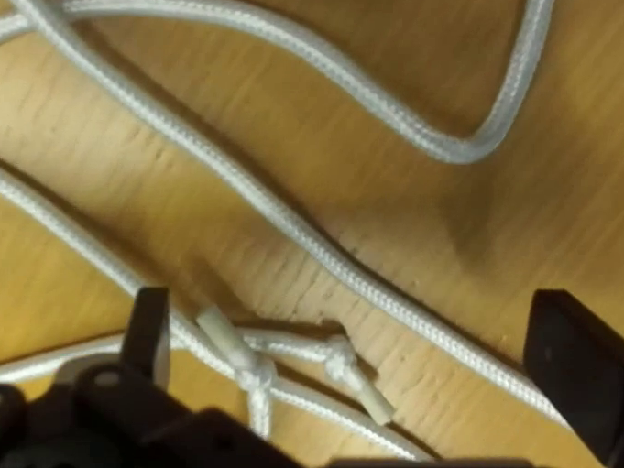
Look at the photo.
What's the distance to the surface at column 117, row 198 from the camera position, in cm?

About 17.5 cm.

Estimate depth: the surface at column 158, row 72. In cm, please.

That's 16.6 cm.

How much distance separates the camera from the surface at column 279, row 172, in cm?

The surface at column 279, row 172 sits about 17.8 cm away.

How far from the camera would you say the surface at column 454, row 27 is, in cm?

Maybe 17.2 cm.

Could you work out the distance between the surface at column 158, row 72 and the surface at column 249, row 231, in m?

That's roughly 0.048 m.

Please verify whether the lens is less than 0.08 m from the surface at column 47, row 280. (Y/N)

N.

